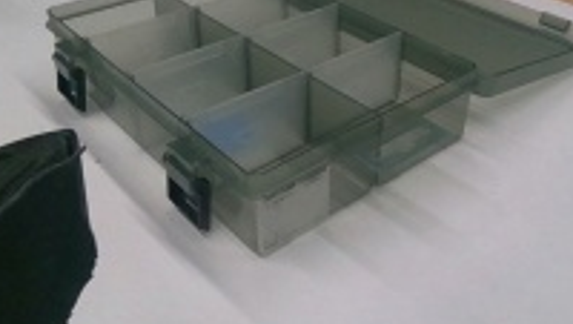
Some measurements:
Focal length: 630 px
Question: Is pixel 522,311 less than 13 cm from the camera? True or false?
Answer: false

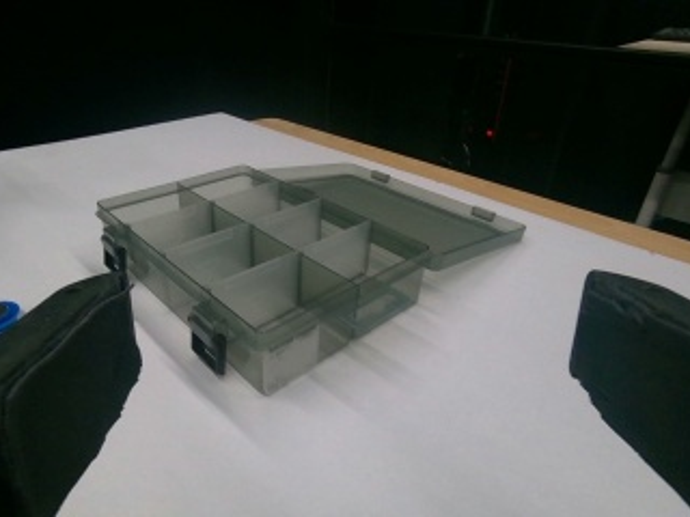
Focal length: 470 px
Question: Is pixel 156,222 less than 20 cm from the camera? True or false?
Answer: false

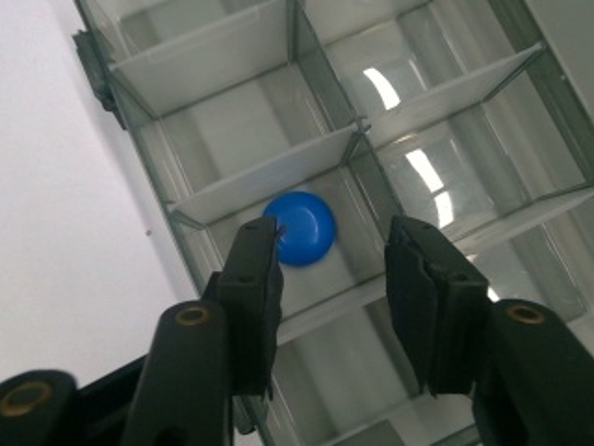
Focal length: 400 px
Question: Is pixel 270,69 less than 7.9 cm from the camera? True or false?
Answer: false

